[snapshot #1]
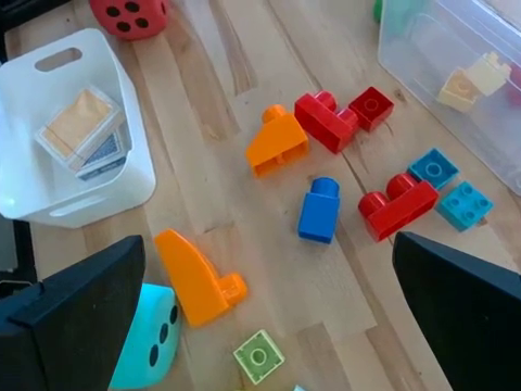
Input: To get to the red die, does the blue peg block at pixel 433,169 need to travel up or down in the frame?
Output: Up
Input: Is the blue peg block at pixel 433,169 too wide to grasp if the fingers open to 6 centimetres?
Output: No
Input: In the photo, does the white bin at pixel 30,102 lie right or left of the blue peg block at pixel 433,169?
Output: Left
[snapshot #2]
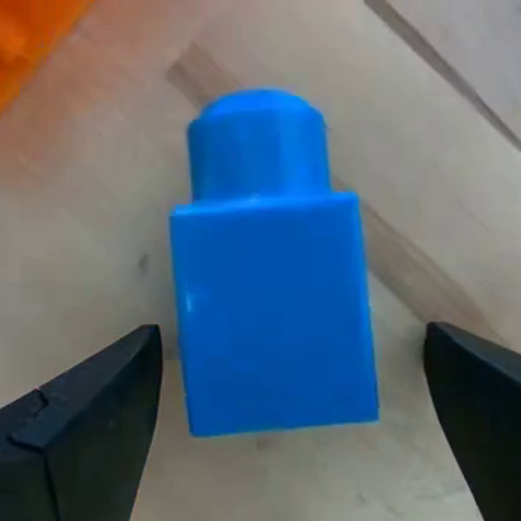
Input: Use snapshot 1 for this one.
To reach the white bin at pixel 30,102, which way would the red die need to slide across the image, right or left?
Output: Left
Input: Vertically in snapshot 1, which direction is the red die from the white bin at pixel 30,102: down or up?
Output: Up
